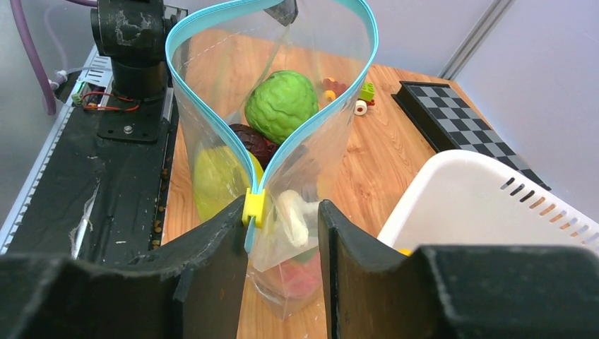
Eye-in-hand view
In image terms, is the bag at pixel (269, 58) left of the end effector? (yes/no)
Yes
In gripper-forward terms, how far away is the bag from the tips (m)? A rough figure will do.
0.15 m
